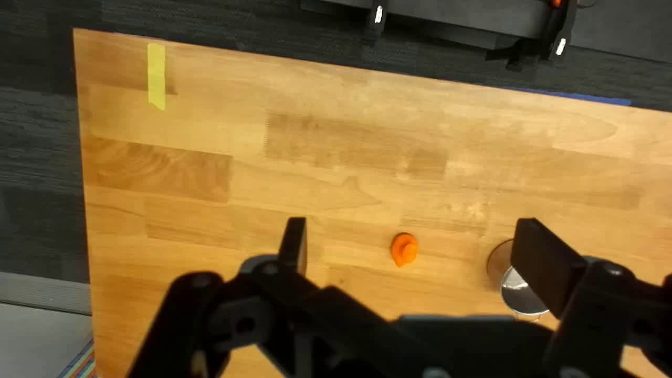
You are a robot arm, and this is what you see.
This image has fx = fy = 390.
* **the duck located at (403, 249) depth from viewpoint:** 58.8 centimeters.
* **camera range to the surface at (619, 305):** 9.2 centimeters.
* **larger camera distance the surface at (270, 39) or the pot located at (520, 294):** The surface at (270, 39).
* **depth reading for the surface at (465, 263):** 60.8 centimeters.
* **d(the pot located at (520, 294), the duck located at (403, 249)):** 19.9 centimeters.
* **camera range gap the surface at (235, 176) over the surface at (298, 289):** 48.3 centimeters.
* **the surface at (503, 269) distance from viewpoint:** 58.5 centimeters.
